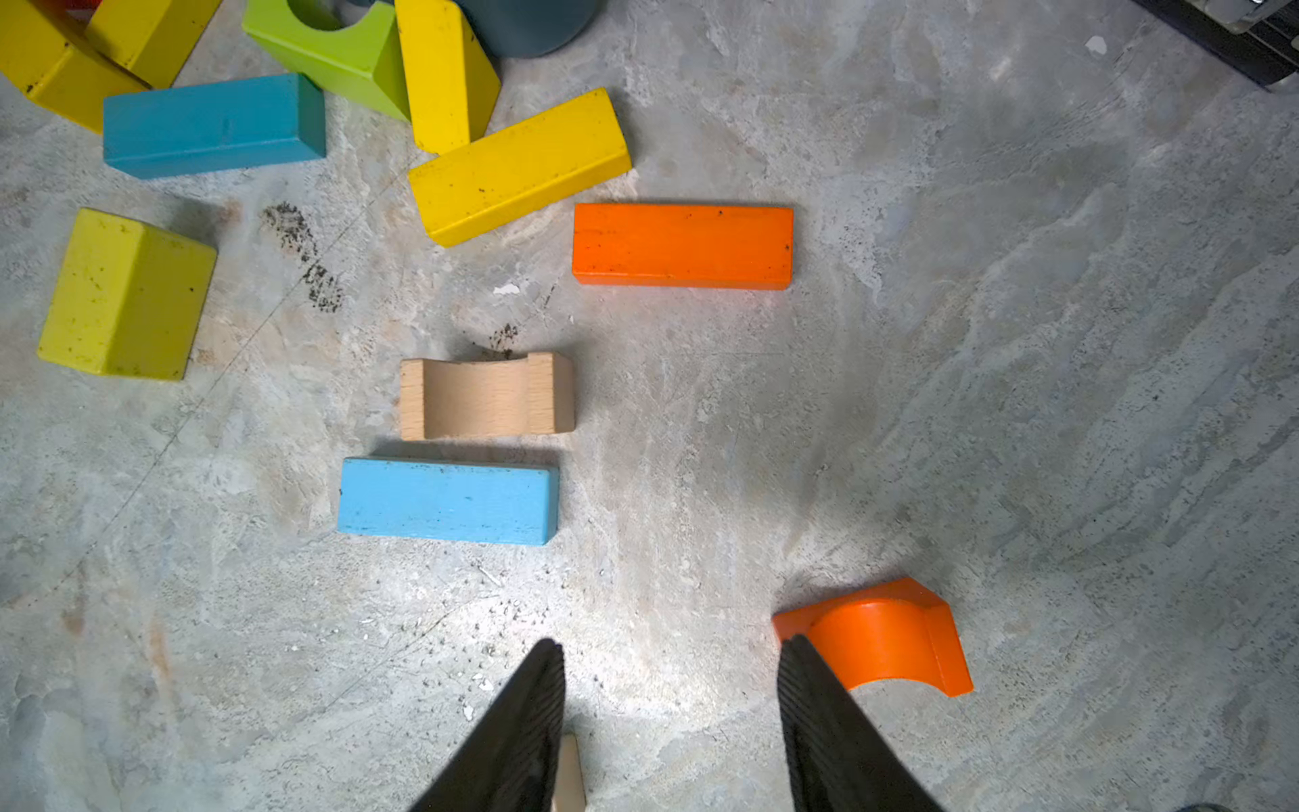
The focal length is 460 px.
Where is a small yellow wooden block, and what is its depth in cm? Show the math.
Pixel: (561, 150)
Opposite edges: (421, 212), (618, 127)
Size in the image = sqrt((618 - 421)^2 + (212 - 127)^2) = 215 px
True size ≈ 8.9 cm
Depth = focal length * true size / size in the image = 460 * 8.9 / 215 = 19.0 cm
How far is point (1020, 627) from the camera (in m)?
0.187
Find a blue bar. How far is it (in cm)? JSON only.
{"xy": [250, 122], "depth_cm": 19.7}
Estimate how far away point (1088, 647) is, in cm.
18.5
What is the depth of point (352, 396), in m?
0.202
